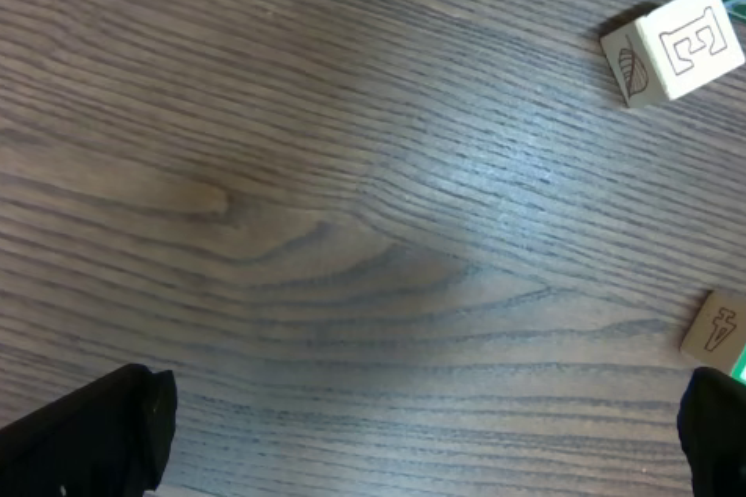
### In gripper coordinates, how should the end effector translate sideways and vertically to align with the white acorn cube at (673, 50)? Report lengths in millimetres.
right 91 and up 47

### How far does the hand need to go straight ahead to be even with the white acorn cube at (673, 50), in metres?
0.109

